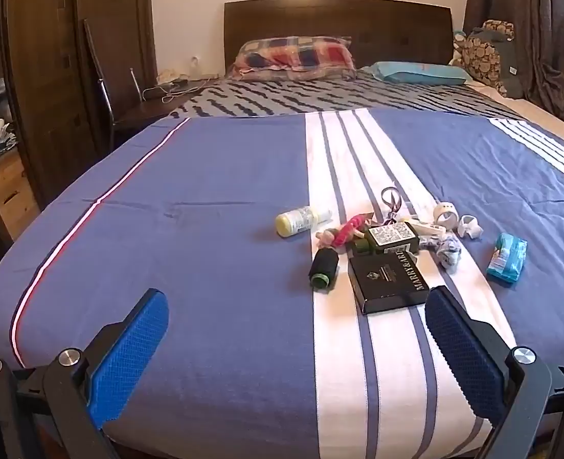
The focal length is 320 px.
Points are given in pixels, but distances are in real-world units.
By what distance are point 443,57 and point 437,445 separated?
6.993ft

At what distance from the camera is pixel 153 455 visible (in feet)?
0.855

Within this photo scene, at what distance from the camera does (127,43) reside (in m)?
1.540

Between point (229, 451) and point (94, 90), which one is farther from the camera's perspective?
point (94, 90)

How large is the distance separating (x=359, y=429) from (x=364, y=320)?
0.110m

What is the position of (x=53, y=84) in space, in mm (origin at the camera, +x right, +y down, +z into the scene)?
(-1078, -635, 1060)

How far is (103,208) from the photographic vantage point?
1.651ft

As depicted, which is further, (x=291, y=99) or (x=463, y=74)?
(x=463, y=74)

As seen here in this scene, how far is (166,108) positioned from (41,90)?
2.181ft

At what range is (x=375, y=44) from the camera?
5.432 ft

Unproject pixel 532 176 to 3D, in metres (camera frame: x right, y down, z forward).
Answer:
(0.560, -0.107, 0.536)

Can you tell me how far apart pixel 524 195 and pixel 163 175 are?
0.716m

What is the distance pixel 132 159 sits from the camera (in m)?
0.690

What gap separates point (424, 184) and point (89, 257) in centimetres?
55.4

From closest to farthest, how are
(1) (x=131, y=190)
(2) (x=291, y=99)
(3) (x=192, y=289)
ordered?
(3) (x=192, y=289) < (1) (x=131, y=190) < (2) (x=291, y=99)

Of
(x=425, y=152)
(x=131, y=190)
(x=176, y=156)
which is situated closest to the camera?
(x=131, y=190)

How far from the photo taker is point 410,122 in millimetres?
817

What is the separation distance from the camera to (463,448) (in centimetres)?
24.2

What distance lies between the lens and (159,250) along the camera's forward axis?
412 mm

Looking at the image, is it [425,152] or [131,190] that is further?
[425,152]

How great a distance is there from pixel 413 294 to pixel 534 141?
842mm

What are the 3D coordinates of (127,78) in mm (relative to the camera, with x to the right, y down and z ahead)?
(-920, -854, 1531)

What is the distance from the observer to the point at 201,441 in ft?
0.814
